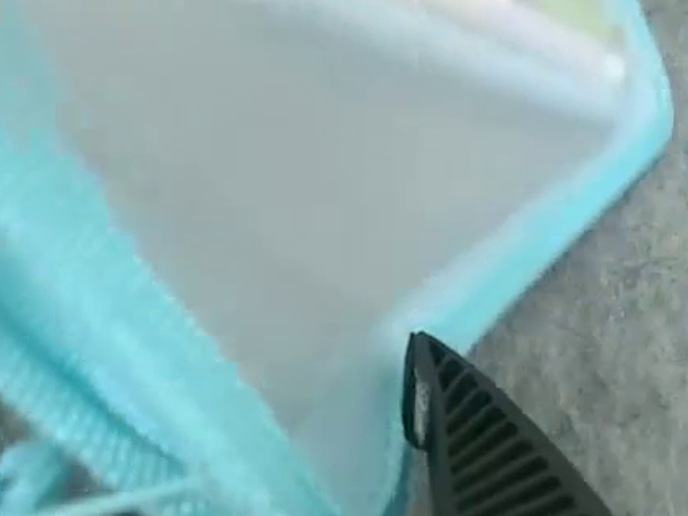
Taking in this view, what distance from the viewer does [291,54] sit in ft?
0.55

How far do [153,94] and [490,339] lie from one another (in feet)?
0.35

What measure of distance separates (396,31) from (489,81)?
28 millimetres

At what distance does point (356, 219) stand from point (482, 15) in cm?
7.2

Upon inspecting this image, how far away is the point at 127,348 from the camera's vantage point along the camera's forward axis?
87 mm

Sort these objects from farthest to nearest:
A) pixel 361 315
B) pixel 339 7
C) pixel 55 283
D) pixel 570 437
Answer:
1. pixel 570 437
2. pixel 339 7
3. pixel 361 315
4. pixel 55 283

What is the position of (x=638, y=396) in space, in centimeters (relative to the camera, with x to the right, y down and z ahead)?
(8.7, 4.1, 21.0)

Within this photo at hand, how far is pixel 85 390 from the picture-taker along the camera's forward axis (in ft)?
0.29

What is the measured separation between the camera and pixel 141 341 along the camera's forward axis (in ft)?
0.29

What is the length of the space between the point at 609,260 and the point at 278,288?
0.374 ft

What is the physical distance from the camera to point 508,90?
0.630 feet

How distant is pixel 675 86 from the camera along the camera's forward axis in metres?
0.24

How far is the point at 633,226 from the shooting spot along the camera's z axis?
0.722 feet

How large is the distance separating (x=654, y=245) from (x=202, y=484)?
0.18m

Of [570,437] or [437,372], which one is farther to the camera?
[570,437]

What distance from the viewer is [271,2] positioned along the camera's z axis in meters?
0.17

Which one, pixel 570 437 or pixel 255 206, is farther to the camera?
pixel 570 437

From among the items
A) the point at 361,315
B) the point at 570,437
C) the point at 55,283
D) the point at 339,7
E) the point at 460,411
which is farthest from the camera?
the point at 570,437

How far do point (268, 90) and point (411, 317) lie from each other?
5.9 centimetres

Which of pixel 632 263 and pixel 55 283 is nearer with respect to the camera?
pixel 55 283

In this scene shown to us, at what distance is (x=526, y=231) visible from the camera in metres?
0.18

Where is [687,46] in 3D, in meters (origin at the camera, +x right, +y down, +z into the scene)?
(0.118, -0.073, 0.244)

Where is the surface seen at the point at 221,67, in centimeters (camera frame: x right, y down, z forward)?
(-2.6, -4.1, 16.1)
